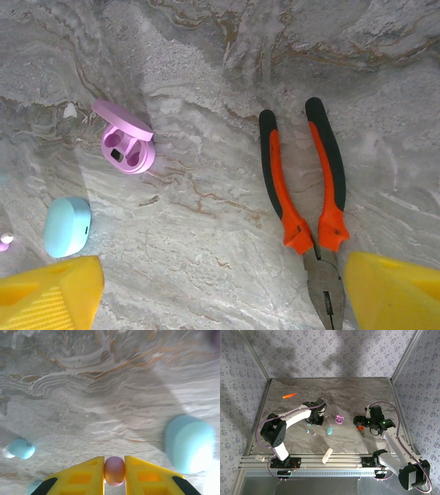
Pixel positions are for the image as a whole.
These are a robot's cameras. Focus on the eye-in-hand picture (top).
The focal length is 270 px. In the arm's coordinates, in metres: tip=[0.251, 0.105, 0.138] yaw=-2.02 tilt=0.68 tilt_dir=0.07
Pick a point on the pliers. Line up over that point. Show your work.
Pliers: at (325, 272)
Going straight down, the gripper lands at: (283, 230)
Gap right in the image ~ 0.029 m
Gap up in the image ~ -0.026 m
Image right, in the arm's axes = (cos(yaw), sin(yaw)) = (cos(-2.02), sin(-2.02)) = (-0.434, -0.901)
Image up, in the arm's axes = (-sin(yaw), cos(yaw)) = (0.901, -0.434)
Move = gap right * image right + gap up * image up = 0.029 * (-0.434, -0.901) + (-0.026) * (0.901, -0.434) = (-0.036, -0.015) m
New position = tip + move = (0.251, 0.105) + (-0.036, -0.015) = (0.215, 0.090) m
Length of the move = sqrt((-0.036)**2 + (-0.015)**2) = 0.039 m
Lined up before the move (within 0.02 m)? 0.039 >= 0.02, so no
